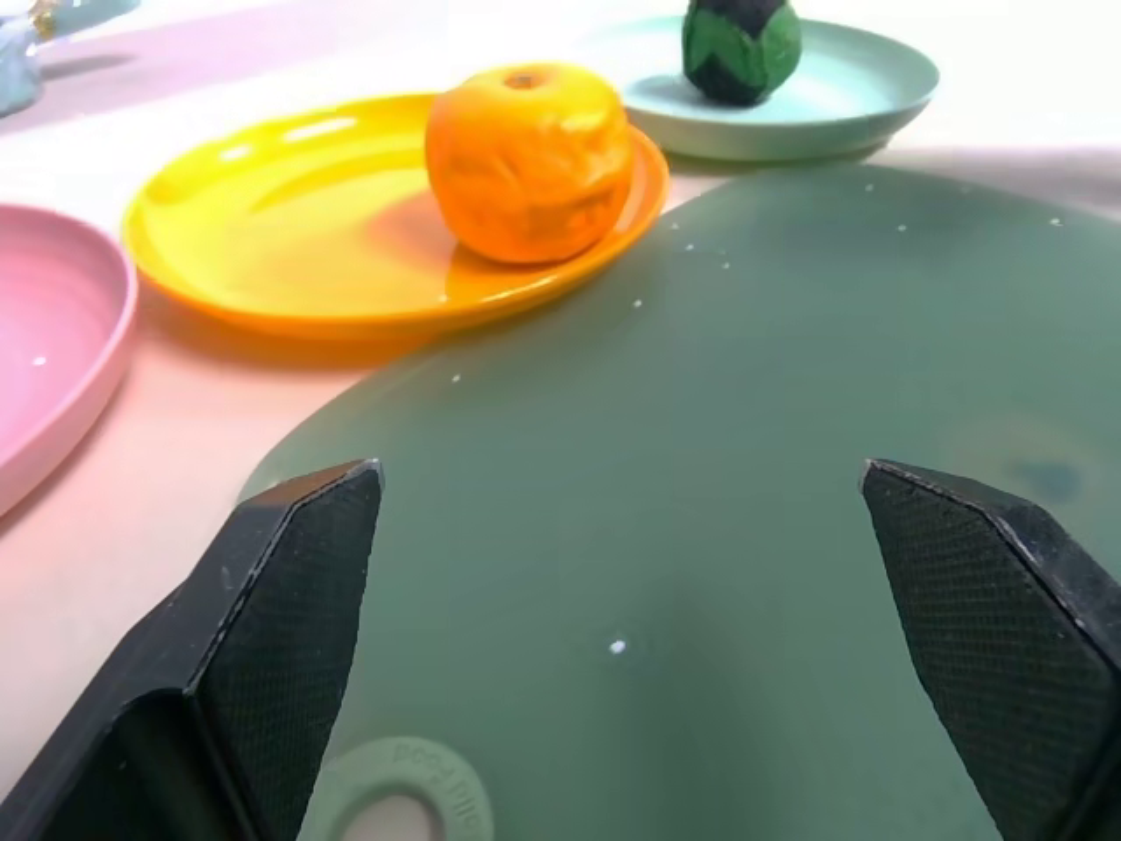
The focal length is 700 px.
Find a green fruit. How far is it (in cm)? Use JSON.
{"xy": [741, 44], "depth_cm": 32.8}
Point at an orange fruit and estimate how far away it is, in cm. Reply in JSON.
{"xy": [528, 144], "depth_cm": 20.9}
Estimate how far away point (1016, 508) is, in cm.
7.4
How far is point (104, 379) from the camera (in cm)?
18.3
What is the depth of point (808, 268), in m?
0.237
